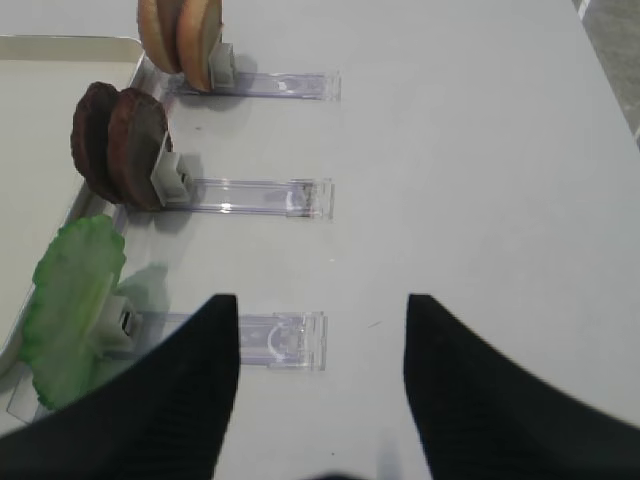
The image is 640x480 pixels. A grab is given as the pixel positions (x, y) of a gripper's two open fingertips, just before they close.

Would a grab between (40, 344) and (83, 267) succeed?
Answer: No

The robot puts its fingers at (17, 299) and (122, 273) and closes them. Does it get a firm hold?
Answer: Yes

